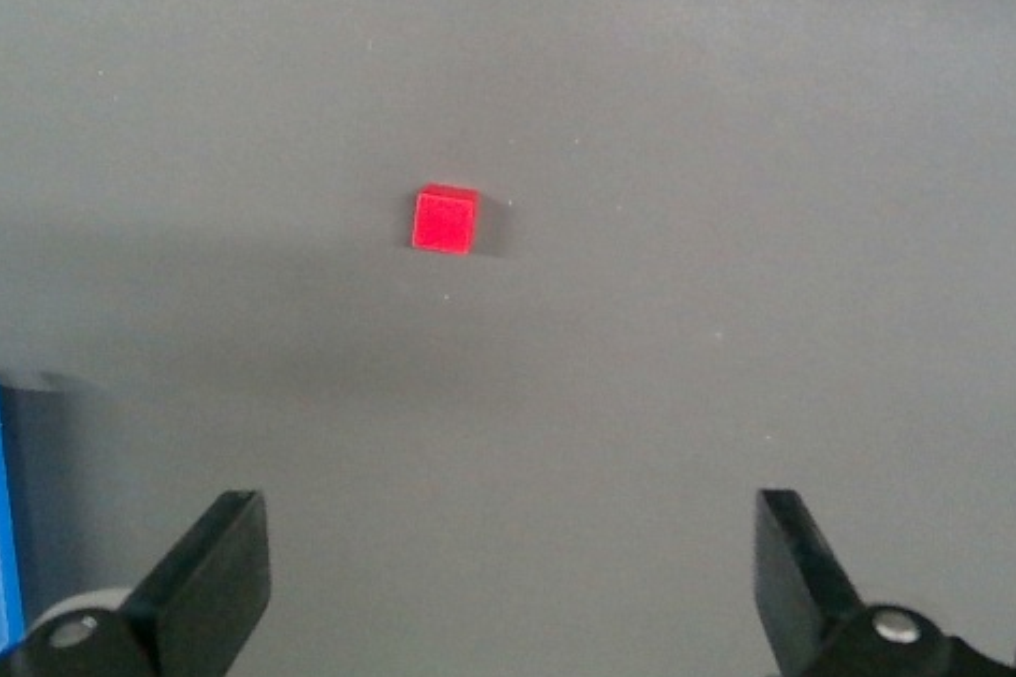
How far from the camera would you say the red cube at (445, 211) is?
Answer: 55.0 cm
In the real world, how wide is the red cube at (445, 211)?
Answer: 4.0 cm
